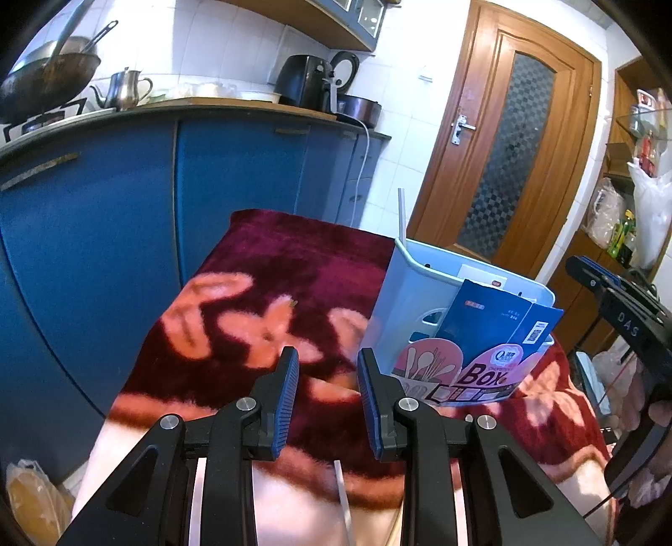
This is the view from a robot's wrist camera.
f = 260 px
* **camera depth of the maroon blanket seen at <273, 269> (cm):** 31.4
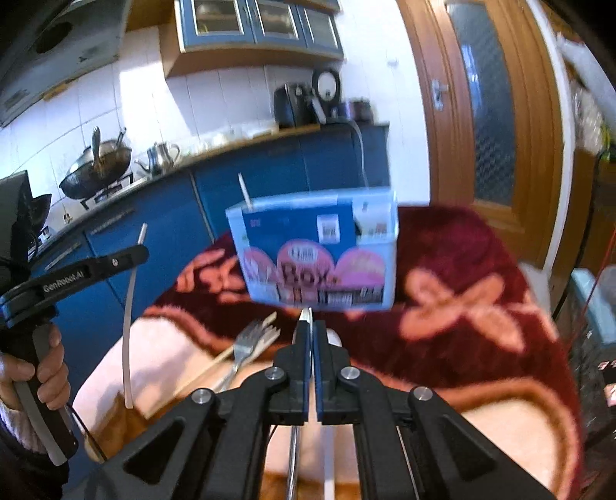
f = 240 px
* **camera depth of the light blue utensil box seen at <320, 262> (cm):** 23.7
